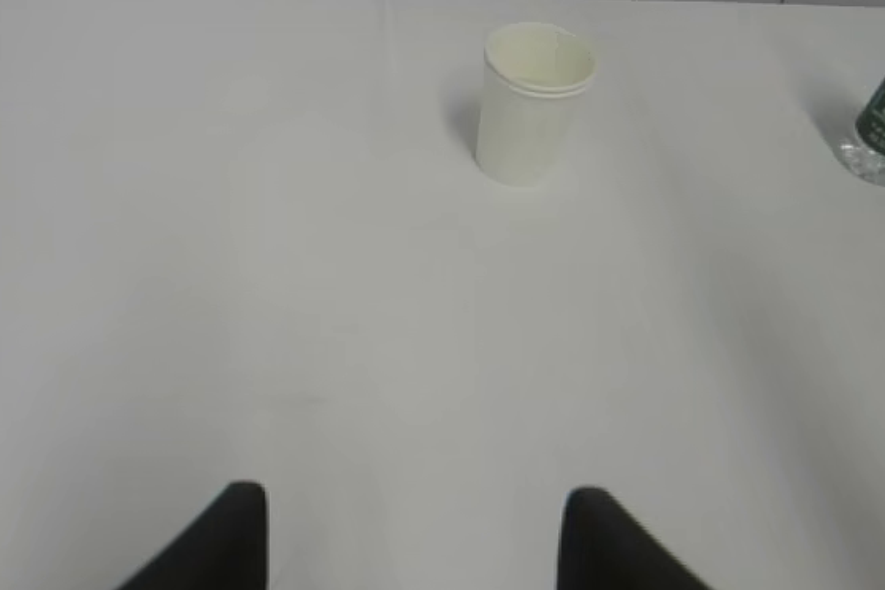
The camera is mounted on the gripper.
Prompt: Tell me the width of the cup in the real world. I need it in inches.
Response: 2.2 in

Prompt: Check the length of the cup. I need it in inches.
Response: 4.0 in

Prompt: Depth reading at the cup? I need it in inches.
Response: 20.5 in

